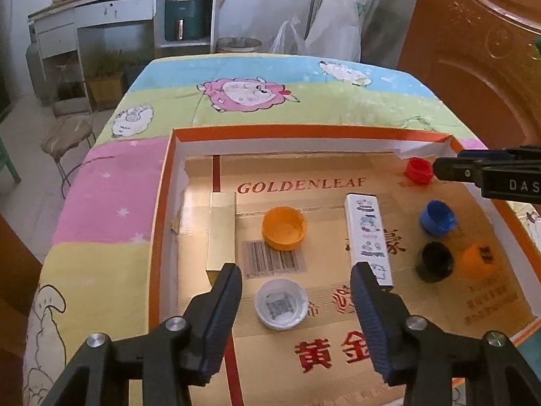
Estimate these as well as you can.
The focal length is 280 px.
The white bottle cap located at <281, 301> and the blue cap located at <438, 218> sit about 149 millimeters from each other.
The white bottle cap located at <281, 301> is approximately 30 millimeters in width.
The camera is separated from the blue cap located at <438, 218> by 217 millimeters.
